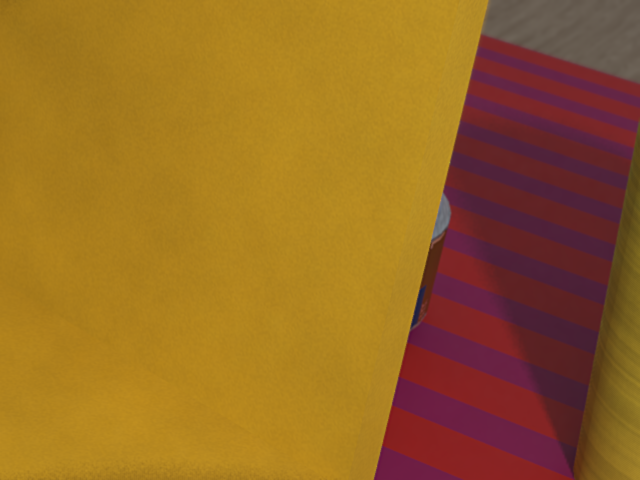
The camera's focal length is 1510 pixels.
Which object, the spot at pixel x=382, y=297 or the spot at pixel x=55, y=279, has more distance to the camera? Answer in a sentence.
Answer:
Given the spot at pixel x=382, y=297 and the spot at pixel x=55, y=279, the farther one from the lens is the spot at pixel x=55, y=279.
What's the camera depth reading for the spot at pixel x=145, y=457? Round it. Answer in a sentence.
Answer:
In this image, the depth of the spot at pixel x=145, y=457 is roughly 31 cm.
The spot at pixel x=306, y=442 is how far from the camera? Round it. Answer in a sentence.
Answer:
The distance from the camera to the spot at pixel x=306, y=442 is 31 cm.
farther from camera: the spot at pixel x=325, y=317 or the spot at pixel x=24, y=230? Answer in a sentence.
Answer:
Of the spot at pixel x=325, y=317 and the spot at pixel x=24, y=230, the one with the larger depth is the spot at pixel x=24, y=230.
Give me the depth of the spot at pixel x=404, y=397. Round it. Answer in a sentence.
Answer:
Along the camera's viewing axis, the spot at pixel x=404, y=397 is 37 cm out.
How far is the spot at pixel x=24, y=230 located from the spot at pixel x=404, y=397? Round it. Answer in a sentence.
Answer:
Taking depth into account, the spot at pixel x=24, y=230 and the spot at pixel x=404, y=397 are 10 cm apart.
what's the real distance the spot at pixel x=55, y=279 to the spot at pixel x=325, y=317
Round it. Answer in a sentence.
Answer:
The Euclidean distance from the spot at pixel x=55, y=279 to the spot at pixel x=325, y=317 measures 8 cm.
